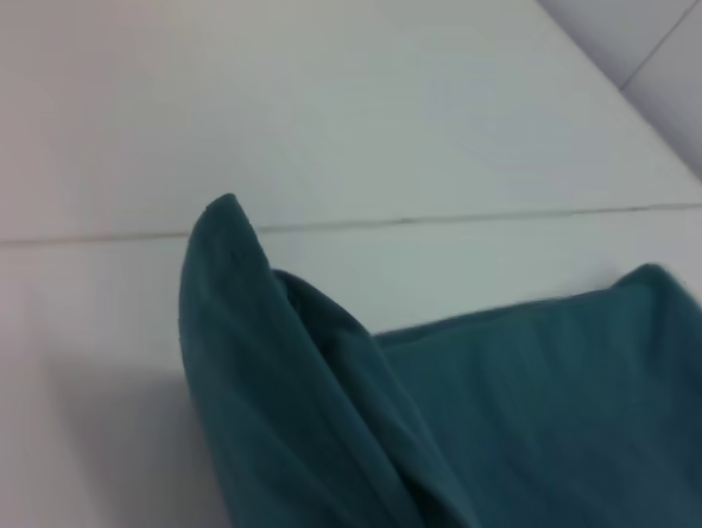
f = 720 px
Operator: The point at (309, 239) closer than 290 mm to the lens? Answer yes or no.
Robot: no
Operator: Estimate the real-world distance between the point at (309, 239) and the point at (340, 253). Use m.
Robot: 0.021 m
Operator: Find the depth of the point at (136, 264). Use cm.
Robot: 35.4 cm
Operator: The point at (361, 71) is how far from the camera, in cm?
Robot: 60.6 cm
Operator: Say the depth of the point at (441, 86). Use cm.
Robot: 65.9 cm
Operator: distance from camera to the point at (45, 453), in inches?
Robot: 10.8 in
